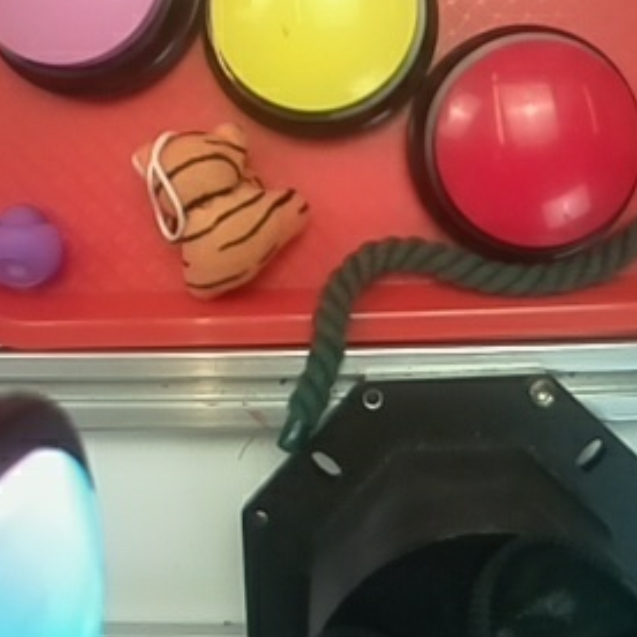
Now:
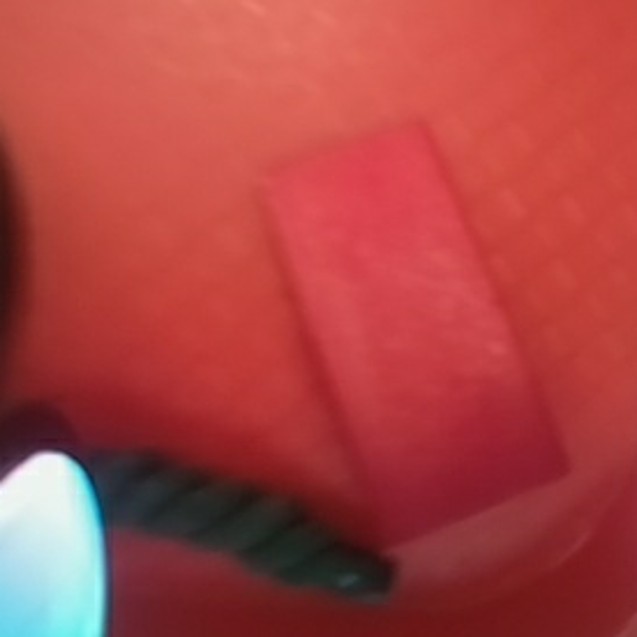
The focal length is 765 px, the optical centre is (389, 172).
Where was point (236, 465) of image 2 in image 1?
out of view
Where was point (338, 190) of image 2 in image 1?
out of view
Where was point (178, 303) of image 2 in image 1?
out of view
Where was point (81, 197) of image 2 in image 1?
out of view
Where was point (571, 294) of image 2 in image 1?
out of view
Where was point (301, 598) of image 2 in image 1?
out of view
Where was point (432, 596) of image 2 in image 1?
out of view
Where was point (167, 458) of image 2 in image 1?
out of view
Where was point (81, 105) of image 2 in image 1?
out of view
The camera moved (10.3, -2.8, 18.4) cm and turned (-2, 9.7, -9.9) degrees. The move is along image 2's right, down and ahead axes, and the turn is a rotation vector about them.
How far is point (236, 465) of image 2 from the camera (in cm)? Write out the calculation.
Same point in image 1: out of view, so can't triangulate
Depth by eye ≈ 12.5 cm
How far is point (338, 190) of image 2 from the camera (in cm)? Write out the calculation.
Same point in image 1: out of view, so can't triangulate
Depth by eye ≈ 12.1 cm
